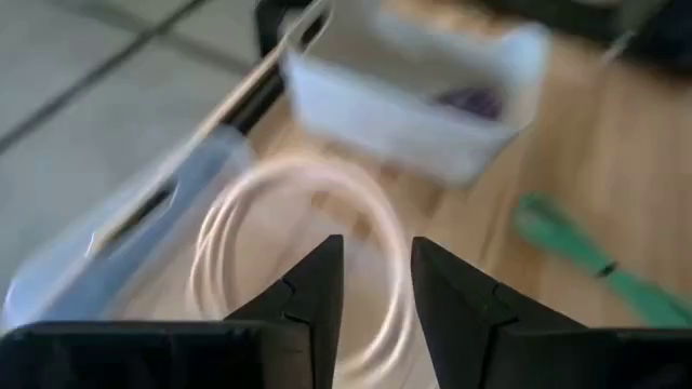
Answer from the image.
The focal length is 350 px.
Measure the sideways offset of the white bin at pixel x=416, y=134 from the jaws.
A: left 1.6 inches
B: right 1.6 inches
B
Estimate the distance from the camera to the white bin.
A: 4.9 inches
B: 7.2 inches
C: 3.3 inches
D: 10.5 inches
D
